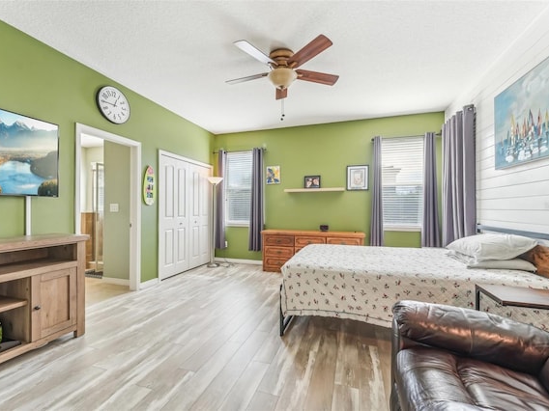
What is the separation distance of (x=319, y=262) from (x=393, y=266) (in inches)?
26.3

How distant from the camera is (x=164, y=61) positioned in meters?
2.90

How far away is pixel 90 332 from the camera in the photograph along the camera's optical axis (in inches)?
97.9

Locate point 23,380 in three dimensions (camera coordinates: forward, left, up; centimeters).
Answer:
(178, 172, -120)

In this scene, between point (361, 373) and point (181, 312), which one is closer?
point (361, 373)

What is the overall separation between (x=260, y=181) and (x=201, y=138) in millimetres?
1489

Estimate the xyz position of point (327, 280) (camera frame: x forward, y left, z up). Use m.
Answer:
(2.39, -0.47, -0.67)

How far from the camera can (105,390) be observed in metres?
1.70

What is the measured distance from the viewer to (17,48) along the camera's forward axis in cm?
237

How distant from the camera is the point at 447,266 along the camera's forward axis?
2423mm

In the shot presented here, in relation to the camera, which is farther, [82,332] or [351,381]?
[82,332]

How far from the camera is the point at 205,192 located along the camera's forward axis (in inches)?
216

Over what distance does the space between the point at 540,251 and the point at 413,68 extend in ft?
7.29

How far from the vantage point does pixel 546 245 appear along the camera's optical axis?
7.09 feet

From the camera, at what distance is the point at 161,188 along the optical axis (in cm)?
427

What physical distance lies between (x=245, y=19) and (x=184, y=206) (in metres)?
3.34

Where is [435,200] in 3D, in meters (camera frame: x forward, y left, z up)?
(4.32, -2.59, 0.08)

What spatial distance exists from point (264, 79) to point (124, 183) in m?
2.66

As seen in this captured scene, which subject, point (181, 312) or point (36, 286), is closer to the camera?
point (36, 286)

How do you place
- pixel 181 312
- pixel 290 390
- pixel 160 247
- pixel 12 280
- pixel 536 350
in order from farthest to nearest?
1. pixel 160 247
2. pixel 181 312
3. pixel 12 280
4. pixel 290 390
5. pixel 536 350

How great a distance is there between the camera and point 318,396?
167cm

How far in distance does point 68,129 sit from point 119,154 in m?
1.37

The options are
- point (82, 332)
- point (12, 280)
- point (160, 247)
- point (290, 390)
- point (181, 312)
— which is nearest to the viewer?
point (290, 390)
